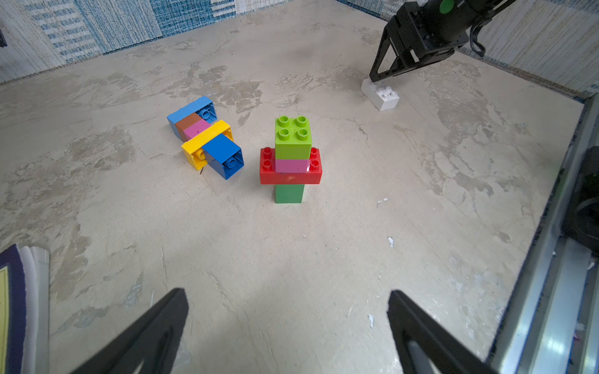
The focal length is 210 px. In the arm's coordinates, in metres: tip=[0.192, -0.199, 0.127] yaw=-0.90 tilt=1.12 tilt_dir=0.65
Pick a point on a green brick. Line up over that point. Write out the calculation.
Green brick: at (289, 194)
Where the gripper would land: (286, 324)
Gap right in the picture ~ 0.003 m
Gap up in the picture ~ 0.114 m
Picture right, in the arm's axes = (cos(yaw), sin(yaw)) = (cos(-0.90), sin(-0.90)) = (0.622, -0.783)
Picture up, in the arm's axes = (-sin(yaw), cos(yaw)) = (0.783, 0.622)
Move = gap right * picture right + gap up * picture up = 0.003 * (0.622, -0.783) + 0.114 * (0.783, 0.622) = (0.091, 0.069) m
New position = tip + move = (0.192, -0.199) + (0.091, 0.069) = (0.283, -0.130) m
Distance to move = sqrt(0.091**2 + 0.069**2) = 0.114 m
Lined up before moving (within 0.02 m)? 0.114 >= 0.02, so no
